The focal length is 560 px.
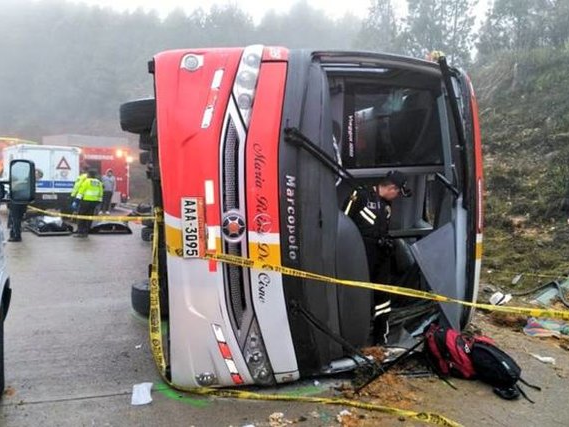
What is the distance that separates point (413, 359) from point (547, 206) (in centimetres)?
656

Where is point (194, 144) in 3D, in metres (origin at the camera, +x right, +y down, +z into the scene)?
(-0.53, -0.40, 3.28)

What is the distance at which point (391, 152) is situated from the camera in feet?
16.4

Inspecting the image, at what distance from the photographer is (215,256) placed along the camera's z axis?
3.32 m

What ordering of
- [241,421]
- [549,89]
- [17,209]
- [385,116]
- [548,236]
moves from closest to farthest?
[241,421], [385,116], [548,236], [17,209], [549,89]

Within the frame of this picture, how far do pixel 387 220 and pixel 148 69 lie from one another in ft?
6.59

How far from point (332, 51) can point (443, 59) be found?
82cm

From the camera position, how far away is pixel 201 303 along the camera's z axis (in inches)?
132

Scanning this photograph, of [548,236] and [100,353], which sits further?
[548,236]

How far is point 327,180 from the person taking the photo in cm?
346

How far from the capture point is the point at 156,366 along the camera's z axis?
4.13 metres

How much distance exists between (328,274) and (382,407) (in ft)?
2.79

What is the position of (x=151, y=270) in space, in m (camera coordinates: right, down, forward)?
(-0.95, 0.41, 3.98)

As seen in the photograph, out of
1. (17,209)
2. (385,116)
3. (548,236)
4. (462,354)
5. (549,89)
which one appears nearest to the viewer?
(462,354)

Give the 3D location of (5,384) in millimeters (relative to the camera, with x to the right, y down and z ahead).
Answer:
(-1950, 1195, 3878)

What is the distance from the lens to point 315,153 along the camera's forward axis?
11.1ft

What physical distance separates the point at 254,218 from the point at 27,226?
12.1 m

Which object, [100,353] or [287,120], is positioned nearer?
[287,120]

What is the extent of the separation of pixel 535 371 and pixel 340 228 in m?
1.90

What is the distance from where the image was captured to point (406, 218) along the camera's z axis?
5798 millimetres

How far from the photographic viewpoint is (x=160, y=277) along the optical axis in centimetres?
408

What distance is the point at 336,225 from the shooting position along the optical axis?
139 inches
